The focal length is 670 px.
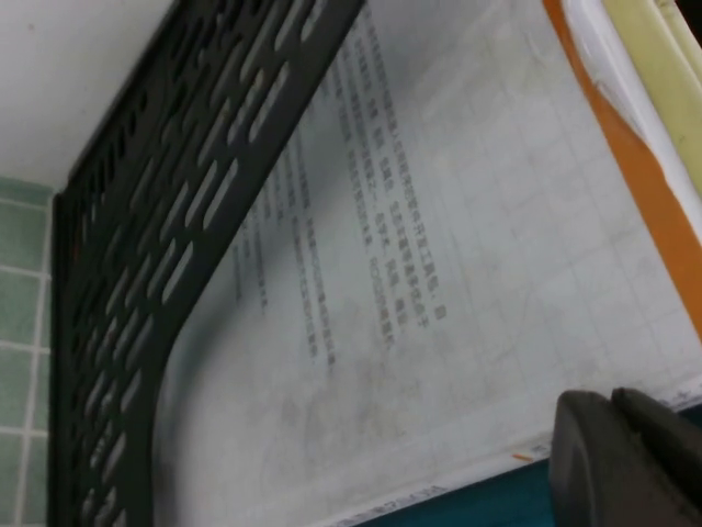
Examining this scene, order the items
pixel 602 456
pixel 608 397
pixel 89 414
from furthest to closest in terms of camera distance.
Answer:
pixel 89 414 → pixel 608 397 → pixel 602 456

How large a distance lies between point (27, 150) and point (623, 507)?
37.6 centimetres

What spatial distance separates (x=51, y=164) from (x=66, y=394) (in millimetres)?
142

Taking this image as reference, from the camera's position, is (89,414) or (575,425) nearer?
(575,425)

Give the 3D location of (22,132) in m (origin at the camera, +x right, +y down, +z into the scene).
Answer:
(-0.177, -0.074, 0.361)

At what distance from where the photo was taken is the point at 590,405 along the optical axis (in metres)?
0.11

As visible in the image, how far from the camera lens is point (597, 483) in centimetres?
8.6

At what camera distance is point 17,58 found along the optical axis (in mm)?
313

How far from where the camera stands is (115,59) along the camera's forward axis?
0.32 m

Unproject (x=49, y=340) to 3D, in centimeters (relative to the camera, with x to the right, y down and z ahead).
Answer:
(-16.4, 3.8, 36.4)

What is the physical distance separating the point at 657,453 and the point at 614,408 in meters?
0.01

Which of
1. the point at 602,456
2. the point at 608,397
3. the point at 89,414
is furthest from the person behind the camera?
the point at 89,414

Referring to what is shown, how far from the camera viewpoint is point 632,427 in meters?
0.10

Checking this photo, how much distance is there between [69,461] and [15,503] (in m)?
0.04

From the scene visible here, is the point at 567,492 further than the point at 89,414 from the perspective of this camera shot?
No

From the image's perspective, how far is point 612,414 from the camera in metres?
0.10

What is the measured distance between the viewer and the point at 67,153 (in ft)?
1.25

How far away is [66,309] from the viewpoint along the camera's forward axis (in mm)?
345

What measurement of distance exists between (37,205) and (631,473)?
39.6cm

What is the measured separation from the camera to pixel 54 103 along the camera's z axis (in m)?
0.34

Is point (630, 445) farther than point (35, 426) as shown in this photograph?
No

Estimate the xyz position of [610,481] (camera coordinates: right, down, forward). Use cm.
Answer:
(3.2, 2.7, 8.5)

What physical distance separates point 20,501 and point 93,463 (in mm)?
61
